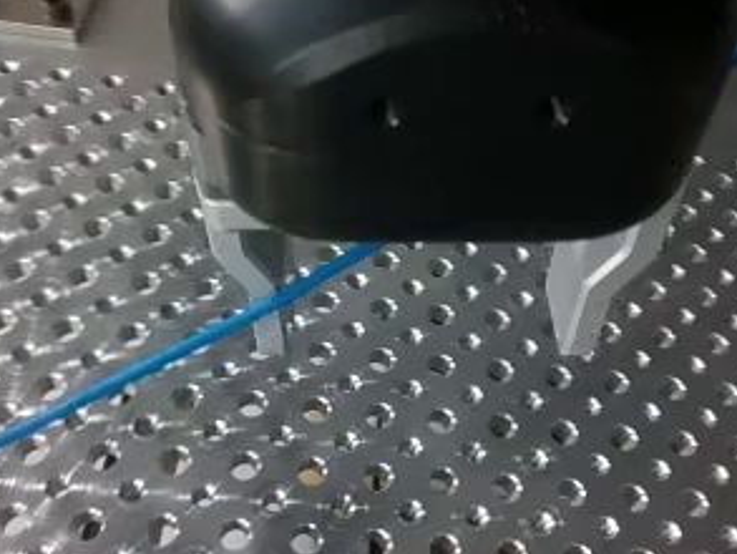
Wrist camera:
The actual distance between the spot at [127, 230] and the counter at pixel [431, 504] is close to 13.8 cm.
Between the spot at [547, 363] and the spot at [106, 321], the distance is 14.6 cm.
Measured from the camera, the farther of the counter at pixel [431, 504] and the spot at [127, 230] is the spot at [127, 230].
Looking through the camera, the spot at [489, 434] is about 24.2 cm away.
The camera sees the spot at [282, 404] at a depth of 23.7 cm.
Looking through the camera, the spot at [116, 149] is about 28.6 cm away.
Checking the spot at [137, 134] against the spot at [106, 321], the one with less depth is the spot at [106, 321].
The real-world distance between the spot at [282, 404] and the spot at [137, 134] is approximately 12.2 cm.
